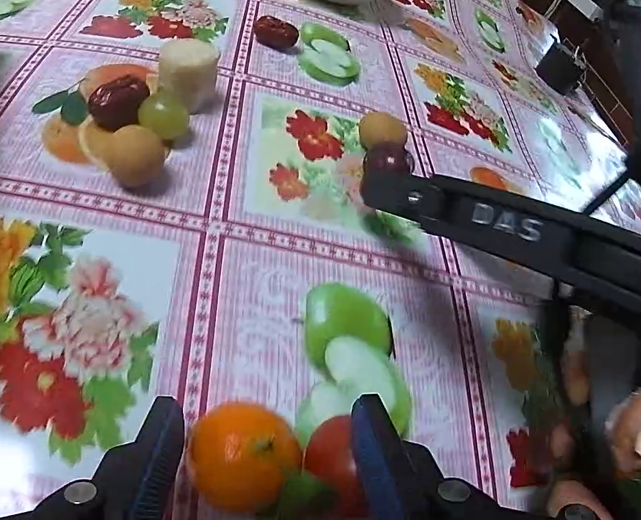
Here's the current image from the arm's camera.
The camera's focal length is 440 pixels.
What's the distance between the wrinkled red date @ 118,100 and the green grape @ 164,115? 2.4 cm
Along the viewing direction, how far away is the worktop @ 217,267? 17.2 cm from the camera.
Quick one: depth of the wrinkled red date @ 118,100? Depth: 18.3 cm.
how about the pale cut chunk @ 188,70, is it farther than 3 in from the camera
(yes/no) Yes.
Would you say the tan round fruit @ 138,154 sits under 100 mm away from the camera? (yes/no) No.
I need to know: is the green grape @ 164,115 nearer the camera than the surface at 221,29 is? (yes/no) Yes.
